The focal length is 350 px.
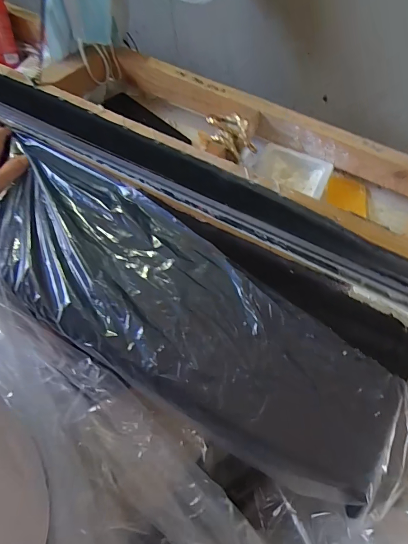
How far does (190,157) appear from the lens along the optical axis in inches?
17.91

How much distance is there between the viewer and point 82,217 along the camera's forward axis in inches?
20.30

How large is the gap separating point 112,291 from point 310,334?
0.256 metres

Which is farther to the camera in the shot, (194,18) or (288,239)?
(194,18)

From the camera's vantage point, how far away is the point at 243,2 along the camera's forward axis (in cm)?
61.1

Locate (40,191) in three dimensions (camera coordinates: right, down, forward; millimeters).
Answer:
(-236, -114, 539)

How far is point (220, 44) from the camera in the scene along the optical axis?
0.747 metres

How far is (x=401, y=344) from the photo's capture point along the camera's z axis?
41.3cm

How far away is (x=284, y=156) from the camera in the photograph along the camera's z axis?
0.525m

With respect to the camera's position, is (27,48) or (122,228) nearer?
(122,228)

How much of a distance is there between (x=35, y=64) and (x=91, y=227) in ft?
1.202

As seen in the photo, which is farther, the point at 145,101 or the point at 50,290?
the point at 145,101

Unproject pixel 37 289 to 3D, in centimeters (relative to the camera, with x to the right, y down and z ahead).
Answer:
(-21.5, 2.5, 47.1)

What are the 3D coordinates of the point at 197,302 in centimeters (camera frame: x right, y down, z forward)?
(-0.8, 4.0, 45.1)

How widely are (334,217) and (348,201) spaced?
0.126 m

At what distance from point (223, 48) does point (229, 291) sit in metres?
0.562

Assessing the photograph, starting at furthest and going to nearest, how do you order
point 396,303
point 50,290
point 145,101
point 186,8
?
point 186,8 → point 145,101 → point 50,290 → point 396,303

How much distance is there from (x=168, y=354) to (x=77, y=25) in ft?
1.680

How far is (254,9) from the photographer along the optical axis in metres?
0.628

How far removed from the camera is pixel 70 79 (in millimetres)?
607

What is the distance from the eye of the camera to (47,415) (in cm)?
40.7

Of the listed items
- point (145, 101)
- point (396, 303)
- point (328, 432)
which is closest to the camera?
point (328, 432)

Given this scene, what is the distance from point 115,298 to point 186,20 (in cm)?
58.9
